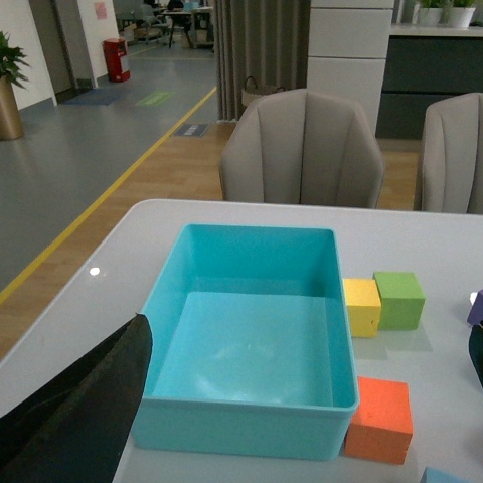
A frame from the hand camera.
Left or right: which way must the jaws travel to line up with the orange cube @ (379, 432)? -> Right, I think.
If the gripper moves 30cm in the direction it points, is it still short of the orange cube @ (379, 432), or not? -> no
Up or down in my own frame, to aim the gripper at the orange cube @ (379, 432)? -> Shift down.
